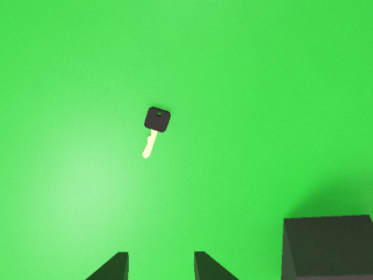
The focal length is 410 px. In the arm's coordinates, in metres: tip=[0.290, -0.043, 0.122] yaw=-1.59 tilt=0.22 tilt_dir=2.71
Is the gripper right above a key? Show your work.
Key: at (155, 126)
Where the gripper would land: (185, 38)
Offset right in the image ≈ -0.023 m
Offset up in the image ≈ -0.073 m
Image right, in the arm's axes = (cos(yaw), sin(yaw)) = (cos(-1.59), sin(-1.59)) = (-0.019, -1.000)
Image up, in the arm's axes = (-sin(yaw), cos(yaw)) = (1.000, -0.019)
Move = offset right × image right + offset up × image up = -0.023 × (-0.019, -1.000) + (-0.073) × (1.000, -0.019) = (-0.073, 0.024) m
Goal = tip + move = (0.290, -0.043) + (-0.073, 0.024) = (0.217, -0.019) m
Distance to move = √((-0.073)² + 0.024²) = 0.077 m
Lined up (within 0.02 m)? 0.077 ≥ 0.02, so no
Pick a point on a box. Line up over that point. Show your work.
Box: at (336, 275)
Where the gripper would land: (185, 38)
Offset right in the image ≈ 0.130 m
Offset up in the image ≈ -0.167 m
Image right, in the arm's axes = (cos(yaw), sin(yaw)) = (cos(-1.59), sin(-1.59)) = (-0.019, -1.000)
Image up, in the arm's axes = (-sin(yaw), cos(yaw)) = (1.000, -0.019)
Move = offset right × image right + offset up × image up = 0.130 × (-0.019, -1.000) + (-0.167) × (1.000, -0.019) = (-0.169, -0.127) m
Goal = tip + move = (0.290, -0.043) + (-0.169, -0.127) = (0.121, -0.170) m
Distance to move = √((-0.169)² + (-0.127)²) = 0.211 m
Lined up to begin with (within 0.02 m)? 0.211 ≥ 0.02, so no
